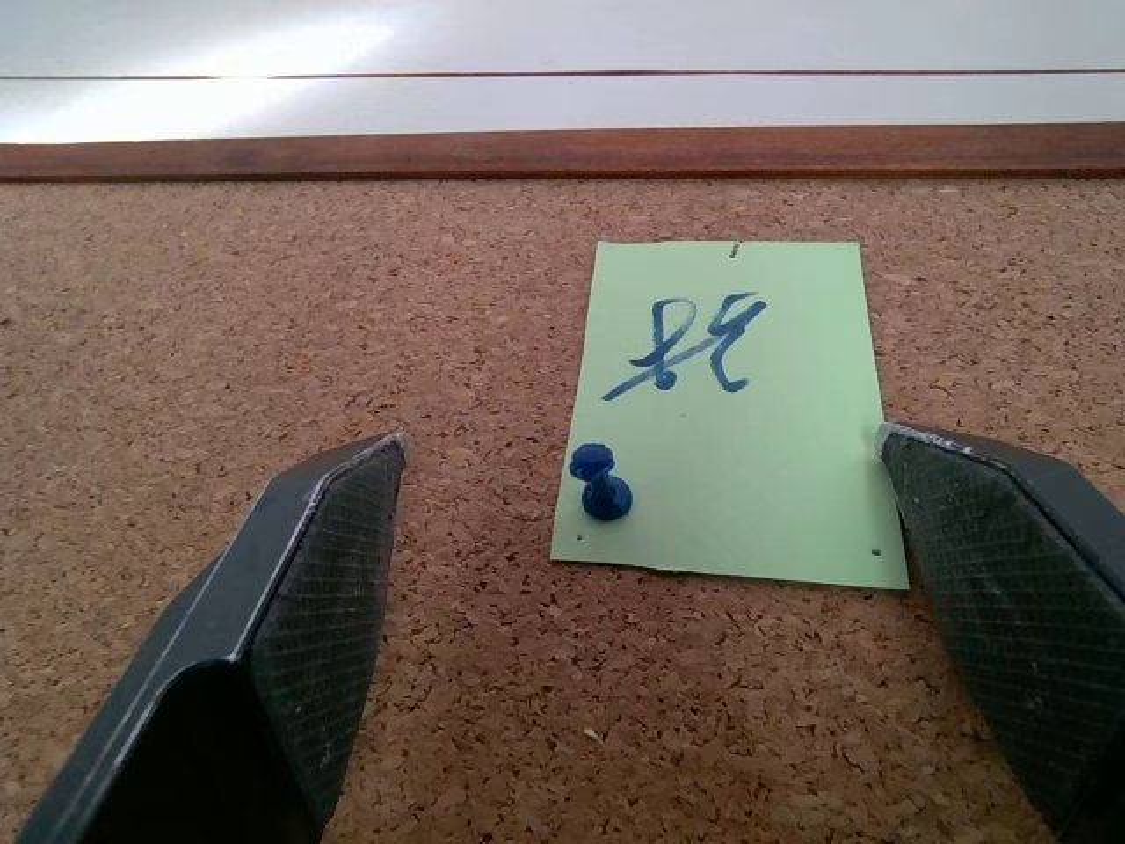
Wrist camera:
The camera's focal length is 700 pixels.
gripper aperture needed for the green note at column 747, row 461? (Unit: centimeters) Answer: Roughly 5.1 cm.
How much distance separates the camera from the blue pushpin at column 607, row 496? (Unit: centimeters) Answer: Roughly 10.8 cm.
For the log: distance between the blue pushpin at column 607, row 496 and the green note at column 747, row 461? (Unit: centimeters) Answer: Roughly 2.4 cm in a straight line.
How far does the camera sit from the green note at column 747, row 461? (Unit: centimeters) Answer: Roughly 11.3 cm from the viewpoint.
